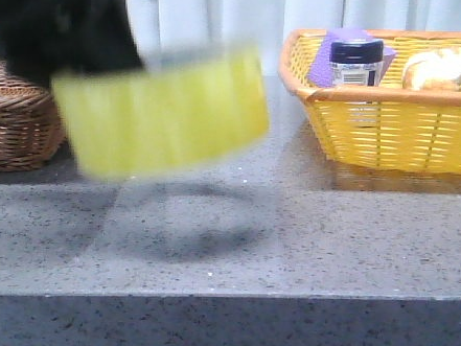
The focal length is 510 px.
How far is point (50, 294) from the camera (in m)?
0.253
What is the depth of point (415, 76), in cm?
57.6
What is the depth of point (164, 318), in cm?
25.6
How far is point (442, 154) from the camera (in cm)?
35.7
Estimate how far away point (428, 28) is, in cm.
81.1
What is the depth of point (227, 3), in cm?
79.5
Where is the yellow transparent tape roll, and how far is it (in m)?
(142, 122), 0.232 m
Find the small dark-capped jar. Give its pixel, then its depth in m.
(358, 63), 0.470 m
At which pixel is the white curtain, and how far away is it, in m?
(180, 10), 0.794 m
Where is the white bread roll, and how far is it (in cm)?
(440, 69), 58.1 cm
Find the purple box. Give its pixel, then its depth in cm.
(320, 75), 58.0 cm
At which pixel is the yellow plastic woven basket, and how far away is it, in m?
(396, 128), 0.347 m
